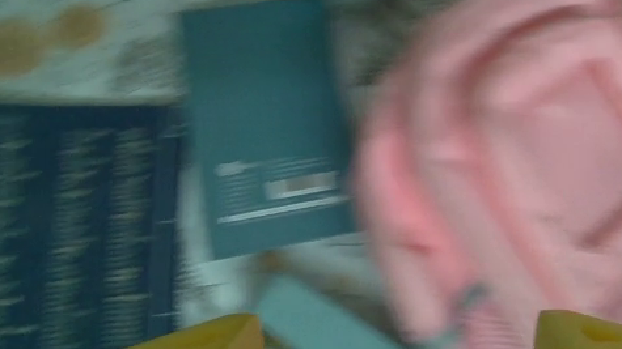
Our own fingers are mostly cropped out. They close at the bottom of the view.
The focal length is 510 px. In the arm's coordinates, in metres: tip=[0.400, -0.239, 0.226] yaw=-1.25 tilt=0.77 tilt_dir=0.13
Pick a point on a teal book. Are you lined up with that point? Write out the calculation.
Teal book: at (267, 141)
Spot straight below the gripper: (336, 316)
Gap right in the image: about -0.040 m
Gap up in the image: about 0.095 m
Image right, in the arm's axes = (cos(yaw), sin(yaw)) = (cos(-1.25), sin(-1.25)) = (0.315, -0.949)
Image up, in the arm's axes = (-sin(yaw), cos(yaw)) = (0.949, 0.315)
Move = gap right * image right + gap up * image up = -0.040 * (0.315, -0.949) + 0.095 * (0.949, 0.315) = (0.078, 0.068) m
Goal = tip + move = (0.400, -0.239) + (0.078, 0.068) = (0.478, -0.171) m
Length of the move = sqrt(0.078^2 + 0.068^2) = 0.103 m
Lined up (within 0.02 m)? 0.103 >= 0.02, so no
